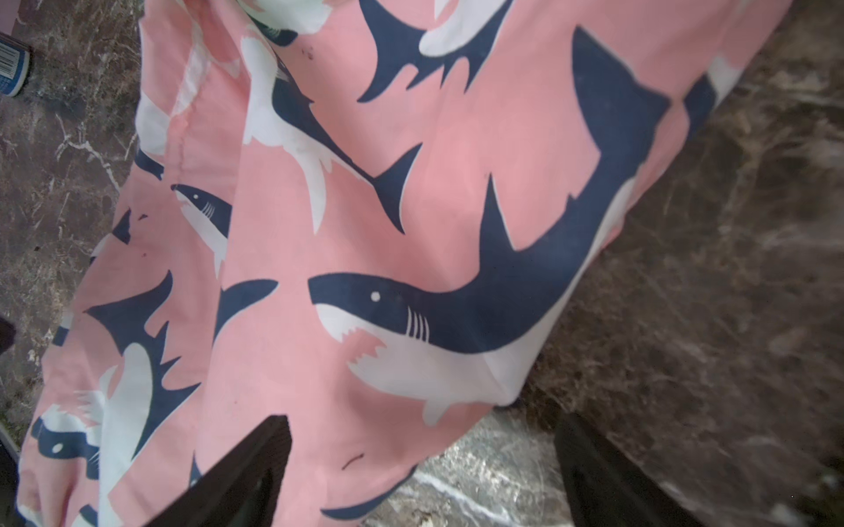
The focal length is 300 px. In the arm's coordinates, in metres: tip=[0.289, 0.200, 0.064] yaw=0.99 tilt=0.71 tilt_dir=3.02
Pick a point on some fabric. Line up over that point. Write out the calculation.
Fabric: at (394, 167)
Going straight down, the gripper lands at: (442, 410)
Gap right in the picture ≈ -0.023 m
Gap up in the picture ≈ 0.100 m
Picture right, in the arm's axes = (cos(yaw), sin(yaw)) = (cos(0.99), sin(0.99)) = (0.549, 0.836)
Picture up, in the arm's axes = (-sin(yaw), cos(yaw)) = (-0.836, 0.549)
Move = gap right * picture right + gap up * picture up = -0.023 * (0.549, 0.836) + 0.100 * (-0.836, 0.549) = (-0.096, 0.036) m
Target = tip + move = (0.289, 0.200) + (-0.096, 0.036) = (0.193, 0.236) m
Length of the move = sqrt((-0.096)^2 + 0.036^2) = 0.103 m
Lined up before moving (within 0.02 m)? 0.103 >= 0.02, so no
